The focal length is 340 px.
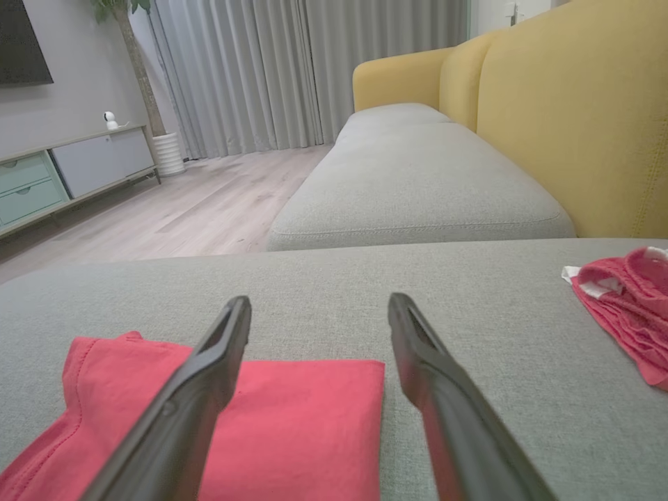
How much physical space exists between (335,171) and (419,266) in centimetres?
56.6

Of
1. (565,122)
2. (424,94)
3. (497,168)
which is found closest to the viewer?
(565,122)

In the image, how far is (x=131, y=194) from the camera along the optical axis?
272.2cm

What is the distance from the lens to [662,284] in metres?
0.26

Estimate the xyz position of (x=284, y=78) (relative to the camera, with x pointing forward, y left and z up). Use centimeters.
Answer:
(347.6, 49.4, 168.6)

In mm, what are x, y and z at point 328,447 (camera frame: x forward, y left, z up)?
(167, 3, -100)

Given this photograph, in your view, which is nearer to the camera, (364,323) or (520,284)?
(364,323)

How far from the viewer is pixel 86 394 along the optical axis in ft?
0.65

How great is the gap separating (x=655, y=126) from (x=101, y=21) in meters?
3.69

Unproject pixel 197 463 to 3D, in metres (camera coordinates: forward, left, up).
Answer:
(0.063, 0.027, -0.042)

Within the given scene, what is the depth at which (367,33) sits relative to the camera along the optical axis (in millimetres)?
3216

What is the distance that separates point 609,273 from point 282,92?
12.155 feet

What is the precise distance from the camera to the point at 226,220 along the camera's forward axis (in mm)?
1807

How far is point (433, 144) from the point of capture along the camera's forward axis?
1.03 metres

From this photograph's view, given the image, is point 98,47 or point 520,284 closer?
point 520,284

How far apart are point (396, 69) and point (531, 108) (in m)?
1.96

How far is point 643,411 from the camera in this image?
19.4 centimetres

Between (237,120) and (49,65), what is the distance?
1714 millimetres

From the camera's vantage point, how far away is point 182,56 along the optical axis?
352.5 cm

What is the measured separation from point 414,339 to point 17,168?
8.158 feet

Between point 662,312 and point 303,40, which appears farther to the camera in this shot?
point 303,40

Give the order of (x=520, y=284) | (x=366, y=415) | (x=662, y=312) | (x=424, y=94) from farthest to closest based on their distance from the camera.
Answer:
(x=424, y=94), (x=520, y=284), (x=662, y=312), (x=366, y=415)

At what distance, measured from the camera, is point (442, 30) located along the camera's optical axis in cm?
313.9
